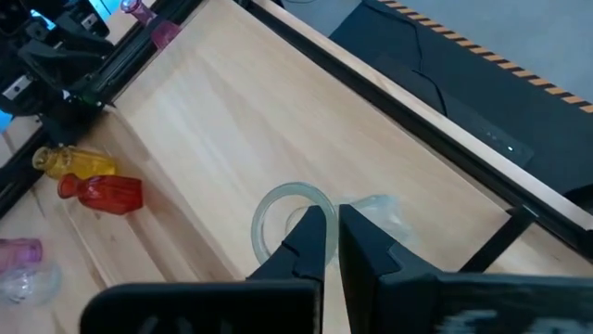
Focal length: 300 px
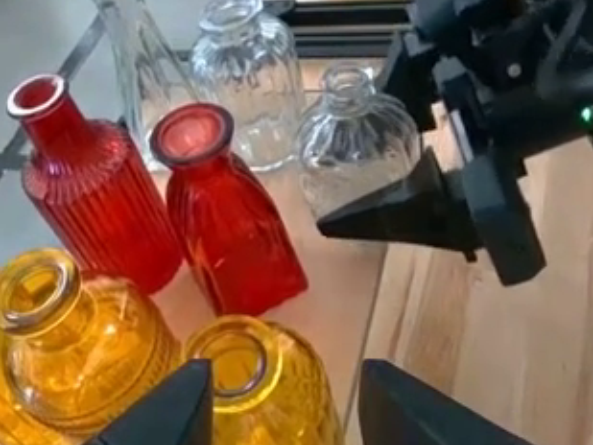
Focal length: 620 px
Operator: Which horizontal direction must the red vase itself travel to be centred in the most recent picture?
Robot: Right.
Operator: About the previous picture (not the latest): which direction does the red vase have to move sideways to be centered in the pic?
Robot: Right.
